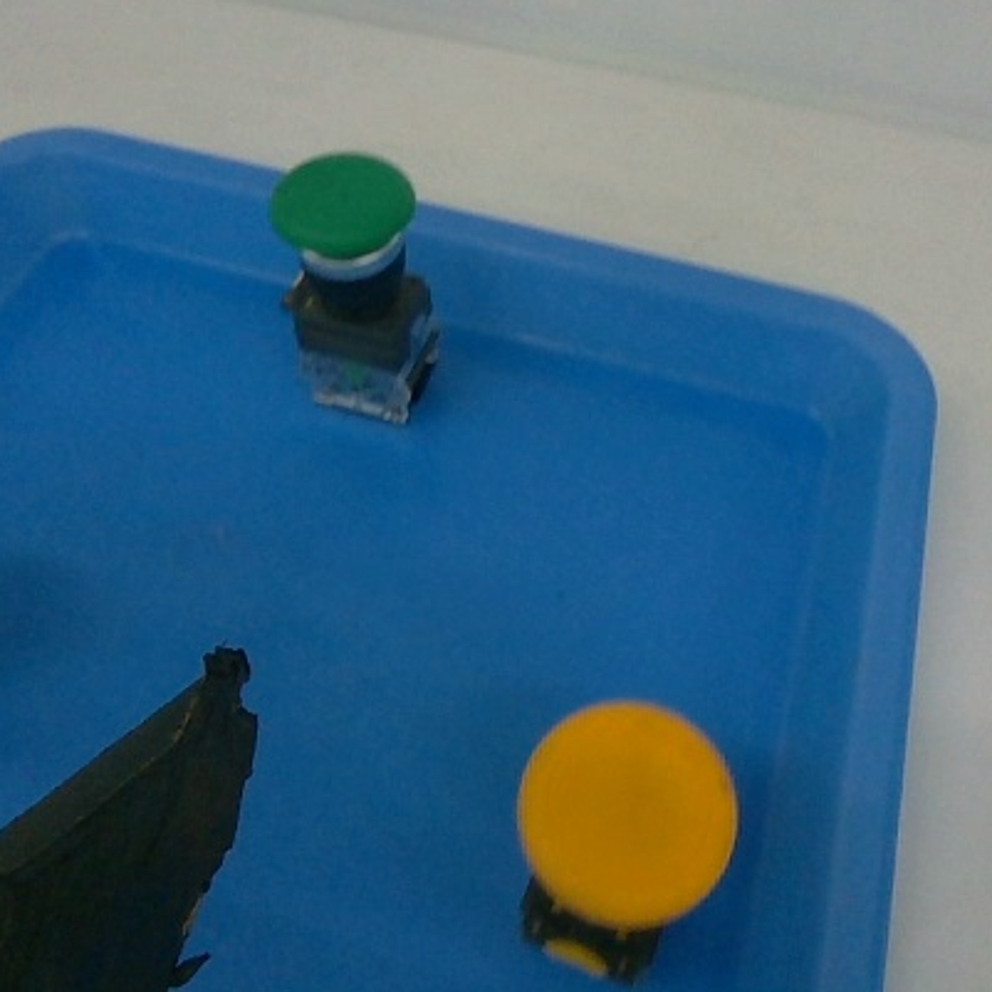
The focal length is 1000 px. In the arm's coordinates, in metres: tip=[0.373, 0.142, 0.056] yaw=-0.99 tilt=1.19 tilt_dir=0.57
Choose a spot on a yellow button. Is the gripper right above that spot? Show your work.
Yellow button: at (624, 832)
Where the gripper would land: (613, 921)
Gap right in the image ≈ 0.002 m
Gap up in the image ≈ 0.014 m
Image right, in the arm's axes = (cos(yaw), sin(yaw)) = (cos(-0.99), sin(-0.99)) = (0.549, -0.836)
Image up, in the arm's axes = (-sin(yaw), cos(yaw)) = (0.836, 0.549)
Move = gap right · image right + gap up · image up = 0.002 · (0.549, -0.836) + 0.014 · (0.836, 0.549) = (0.013, 0.006) m
Target = tip + move = (0.373, 0.142) + (0.013, 0.006) = (0.386, 0.148) m
Distance to move = √(0.013² + 0.006²) = 0.014 m
Lined up (within 0.02 m)? 0.014 < 0.02, so yes
